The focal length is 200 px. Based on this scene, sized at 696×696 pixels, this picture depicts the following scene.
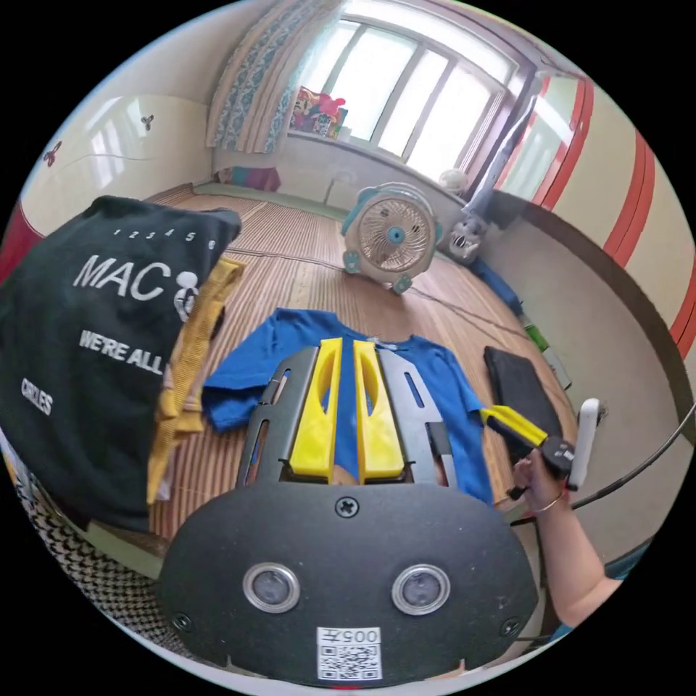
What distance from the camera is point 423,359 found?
1.901 feet

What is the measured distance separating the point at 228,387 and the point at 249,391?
0.037 m

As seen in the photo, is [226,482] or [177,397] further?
[226,482]

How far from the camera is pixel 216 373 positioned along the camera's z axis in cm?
31.6

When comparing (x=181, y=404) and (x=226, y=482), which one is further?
(x=226, y=482)

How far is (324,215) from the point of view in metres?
1.302

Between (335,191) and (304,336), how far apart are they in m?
1.753

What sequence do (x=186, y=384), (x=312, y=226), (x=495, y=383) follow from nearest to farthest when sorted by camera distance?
(x=186, y=384) → (x=495, y=383) → (x=312, y=226)

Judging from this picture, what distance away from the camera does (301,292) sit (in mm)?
587

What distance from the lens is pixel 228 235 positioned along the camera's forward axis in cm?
24.4

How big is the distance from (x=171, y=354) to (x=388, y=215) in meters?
0.768

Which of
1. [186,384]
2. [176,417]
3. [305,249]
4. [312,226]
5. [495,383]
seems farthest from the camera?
[312,226]

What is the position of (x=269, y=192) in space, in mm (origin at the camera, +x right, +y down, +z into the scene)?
(-706, -1385, 1375)

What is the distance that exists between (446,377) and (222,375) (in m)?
0.564

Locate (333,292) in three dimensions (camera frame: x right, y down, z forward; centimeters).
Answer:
(-5.4, -19.4, 64.8)

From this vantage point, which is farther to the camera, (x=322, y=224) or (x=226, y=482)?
(x=322, y=224)

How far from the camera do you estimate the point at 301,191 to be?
1466 millimetres

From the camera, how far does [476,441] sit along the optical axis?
0.432 m

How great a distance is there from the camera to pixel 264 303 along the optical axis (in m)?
0.501

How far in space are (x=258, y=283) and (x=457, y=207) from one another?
7.082 feet

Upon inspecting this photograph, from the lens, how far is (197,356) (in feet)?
0.787

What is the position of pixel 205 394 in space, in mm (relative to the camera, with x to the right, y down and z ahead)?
(-246, 71, 292)

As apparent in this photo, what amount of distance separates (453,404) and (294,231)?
103.3cm
